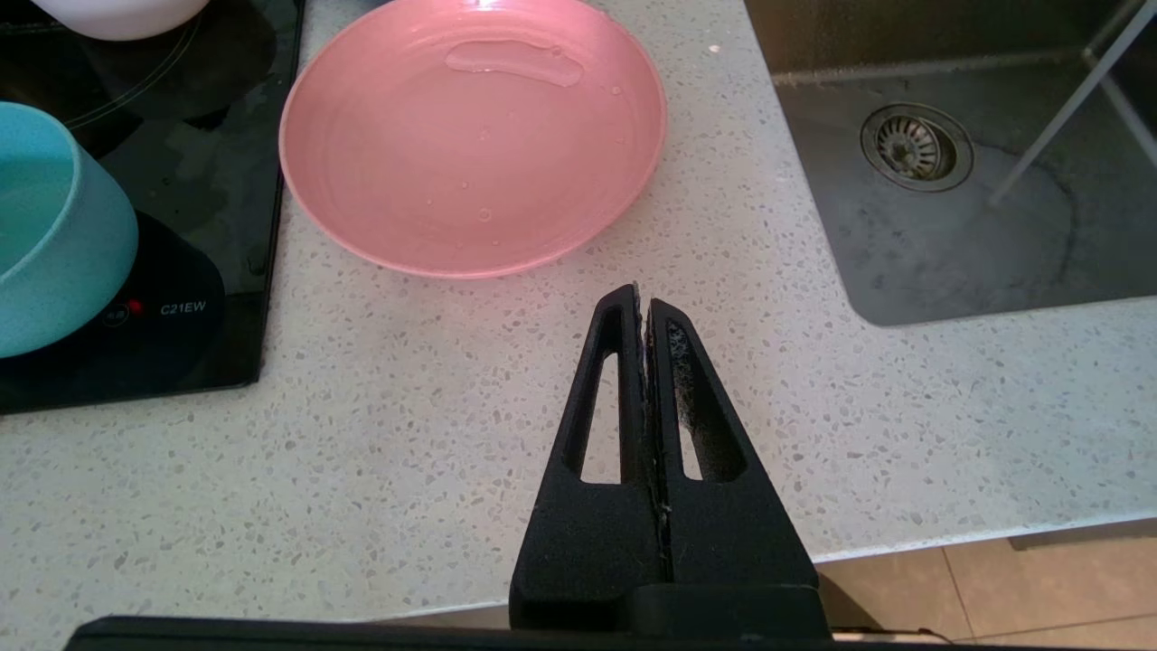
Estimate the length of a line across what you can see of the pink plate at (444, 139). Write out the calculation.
True size ≈ 20.3 cm
Edges: (280, 139), (663, 139)
Size in pixels = 663 - 280 = 383 px
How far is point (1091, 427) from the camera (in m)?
0.266
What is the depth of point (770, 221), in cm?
31.7
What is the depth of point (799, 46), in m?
0.609
